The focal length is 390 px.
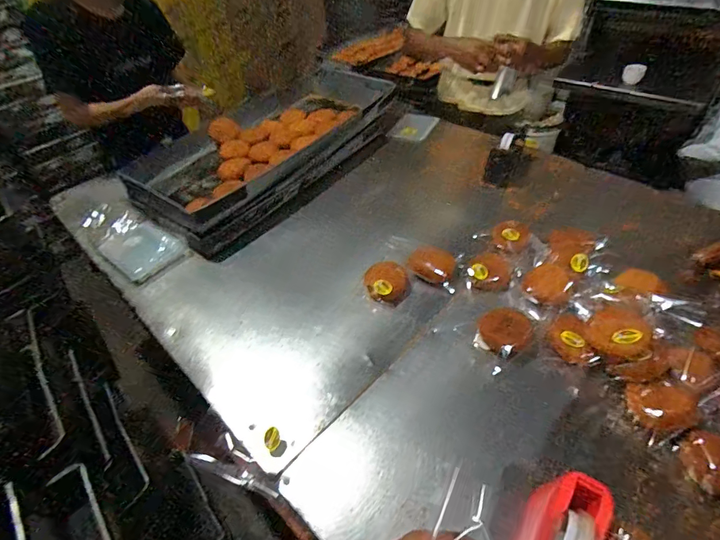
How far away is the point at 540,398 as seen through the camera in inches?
27.46

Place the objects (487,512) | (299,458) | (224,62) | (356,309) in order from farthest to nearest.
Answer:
(224,62) → (356,309) → (299,458) → (487,512)

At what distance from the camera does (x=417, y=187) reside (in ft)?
4.518

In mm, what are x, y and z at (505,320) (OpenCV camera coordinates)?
(277, 96, 743)

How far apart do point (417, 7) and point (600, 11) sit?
135.0 cm

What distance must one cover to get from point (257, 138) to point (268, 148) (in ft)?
0.133

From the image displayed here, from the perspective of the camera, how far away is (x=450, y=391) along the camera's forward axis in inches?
27.65

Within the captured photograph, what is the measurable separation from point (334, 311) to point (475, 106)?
3.286ft

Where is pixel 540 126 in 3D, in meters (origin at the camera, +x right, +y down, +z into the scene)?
(1.050, -0.839, 2.275)

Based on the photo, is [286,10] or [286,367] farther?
[286,10]

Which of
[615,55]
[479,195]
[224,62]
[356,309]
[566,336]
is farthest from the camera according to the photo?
[615,55]

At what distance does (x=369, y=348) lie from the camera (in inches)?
30.55

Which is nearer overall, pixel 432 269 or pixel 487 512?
pixel 487 512

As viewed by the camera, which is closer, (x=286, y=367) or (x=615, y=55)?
(x=286, y=367)

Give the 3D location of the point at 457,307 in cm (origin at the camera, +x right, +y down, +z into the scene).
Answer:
(20.8, 8.0, 83.5)

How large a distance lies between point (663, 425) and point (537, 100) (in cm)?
199.8

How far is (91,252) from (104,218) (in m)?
0.106

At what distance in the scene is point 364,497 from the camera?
59.8 cm

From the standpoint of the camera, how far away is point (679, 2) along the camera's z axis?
6.042 feet

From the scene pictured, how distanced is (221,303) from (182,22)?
1486 mm

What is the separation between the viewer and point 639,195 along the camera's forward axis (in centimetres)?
106.7

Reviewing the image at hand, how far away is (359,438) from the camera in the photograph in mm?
657

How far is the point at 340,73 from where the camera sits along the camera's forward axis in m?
1.500
